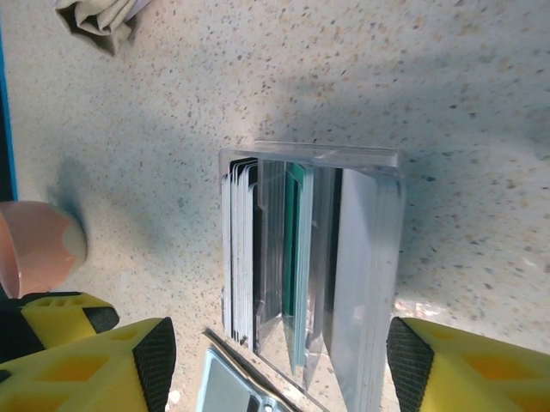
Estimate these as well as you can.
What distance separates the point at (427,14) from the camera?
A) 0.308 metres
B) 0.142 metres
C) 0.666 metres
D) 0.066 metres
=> B
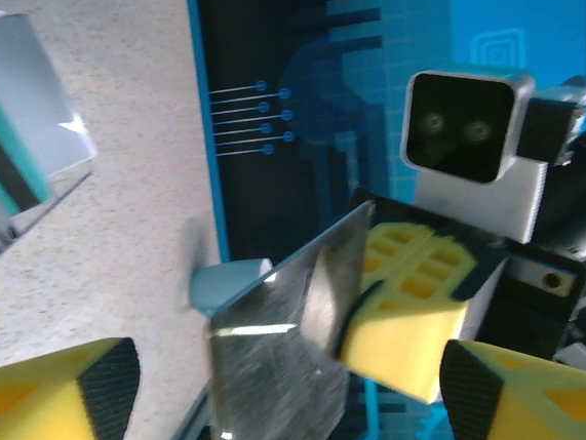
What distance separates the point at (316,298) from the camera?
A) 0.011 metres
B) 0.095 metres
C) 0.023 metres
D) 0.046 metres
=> B
